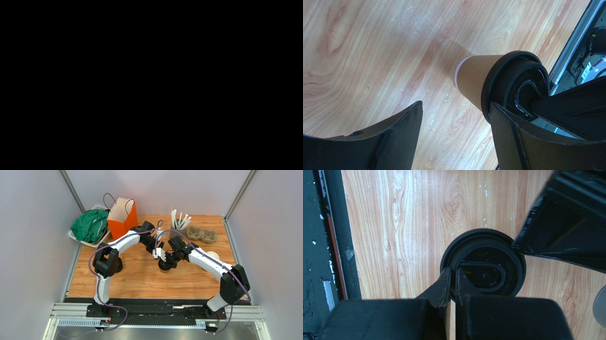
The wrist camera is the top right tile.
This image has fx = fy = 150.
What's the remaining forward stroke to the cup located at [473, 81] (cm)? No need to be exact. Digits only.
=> 3
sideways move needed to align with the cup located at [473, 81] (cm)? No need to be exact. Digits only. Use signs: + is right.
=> 2
